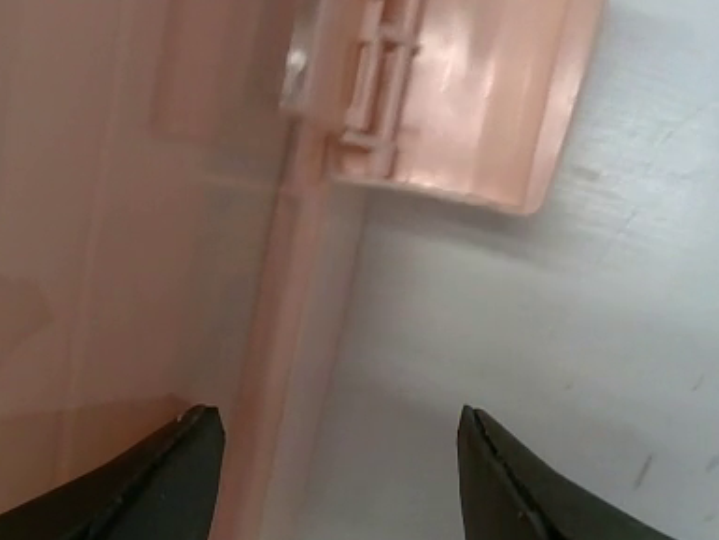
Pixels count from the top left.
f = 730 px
### Work out how far point (632, 533) is from the camera's viewpoint.
About 0.082 m

### What's the camera depth reading for point (553, 440)?
About 0.268 m

### please estimate depth for point (660, 391)
About 0.259 m

### What's the camera depth reading for point (432, 374)?
About 0.277 m

### Range to point (333, 449)?
About 0.288 m

### What's the camera's distance to point (324, 471)?
About 0.289 m

